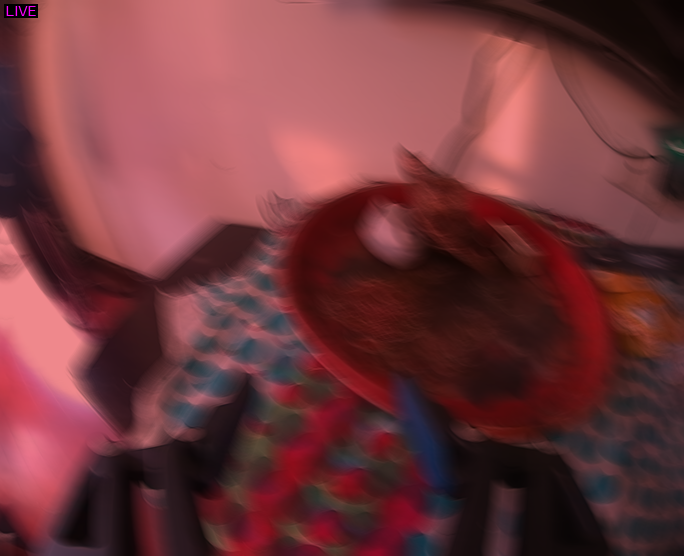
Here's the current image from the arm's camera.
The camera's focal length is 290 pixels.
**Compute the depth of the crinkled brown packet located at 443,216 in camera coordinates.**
218 mm

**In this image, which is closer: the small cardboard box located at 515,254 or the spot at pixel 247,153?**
the small cardboard box located at 515,254

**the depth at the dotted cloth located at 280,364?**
191 mm

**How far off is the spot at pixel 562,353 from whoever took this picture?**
191 mm

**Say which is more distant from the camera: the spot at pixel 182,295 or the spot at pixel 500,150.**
the spot at pixel 182,295

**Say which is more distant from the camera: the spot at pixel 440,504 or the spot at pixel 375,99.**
the spot at pixel 375,99

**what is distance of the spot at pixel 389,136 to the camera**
409 mm

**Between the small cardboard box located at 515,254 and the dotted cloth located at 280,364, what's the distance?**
257 mm

